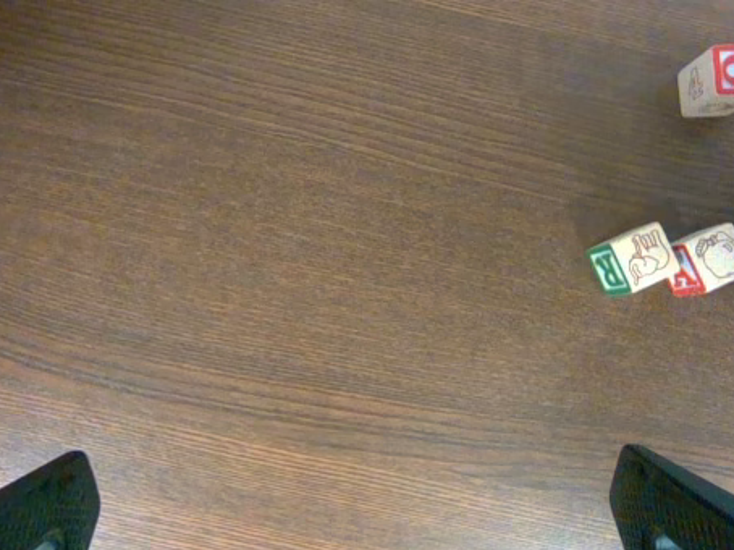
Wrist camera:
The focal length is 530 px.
Query: Suppose a robot must pull the block seen at (721,81), not push it, so it lines up with the image centre. Which side of the block seen at (721,81) should the gripper hold, right or left?
A) left
B) right
Result: A
Query: Suppose a haze effect is added that grows stronger toward the top of the picture; which of the block seen at (721,81) or the pale wooden cube seen at (710,253) looks hazier?
A) the block
B) the pale wooden cube
Result: A
Query: If a printer prints this photo starting from its bottom edge, which of the pale wooden cube seen at (710,253) or the block seen at (721,81) gets printed first?
A) the block
B) the pale wooden cube
Result: B
Query: If the block seen at (721,81) were nudged toward the picture's centre line, which way would it travel, right or left?
A) left
B) right
Result: A
